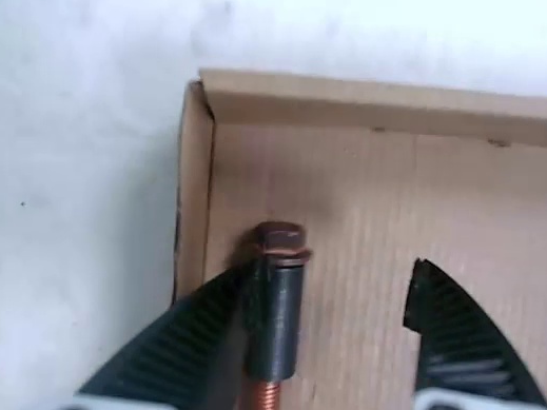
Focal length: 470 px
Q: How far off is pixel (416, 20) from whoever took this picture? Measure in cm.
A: 15 cm
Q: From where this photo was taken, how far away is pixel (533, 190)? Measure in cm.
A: 16 cm
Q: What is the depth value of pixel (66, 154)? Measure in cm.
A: 15 cm
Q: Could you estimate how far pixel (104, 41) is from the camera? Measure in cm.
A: 15 cm
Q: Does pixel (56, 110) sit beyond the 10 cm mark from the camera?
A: yes
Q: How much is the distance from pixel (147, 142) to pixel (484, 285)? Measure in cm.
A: 12 cm
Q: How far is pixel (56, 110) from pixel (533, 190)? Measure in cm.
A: 16 cm
